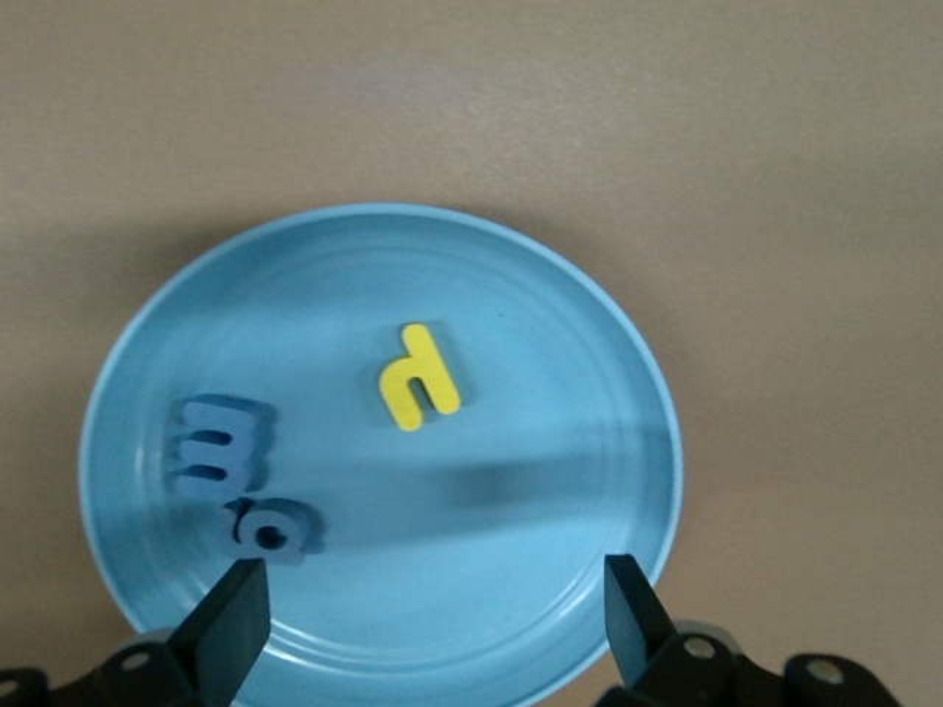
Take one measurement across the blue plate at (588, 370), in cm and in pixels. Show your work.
True span ≈ 19.2 cm
Edge pixels: (80, 455), (681, 455)
Span in pixels = 681 - 80 = 601 px
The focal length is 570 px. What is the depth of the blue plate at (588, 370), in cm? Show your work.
Distance from the camera = focal length × true span / span in pixels = 570 × 19.2 / 601 = 18.2 cm
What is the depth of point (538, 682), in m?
0.217
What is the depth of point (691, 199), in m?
0.194
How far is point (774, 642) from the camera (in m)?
0.249
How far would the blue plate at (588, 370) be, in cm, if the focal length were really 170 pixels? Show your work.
Distance from the camera = focal length × true span / span in pixels = 170 × 19.2 / 601 = 5.4 cm
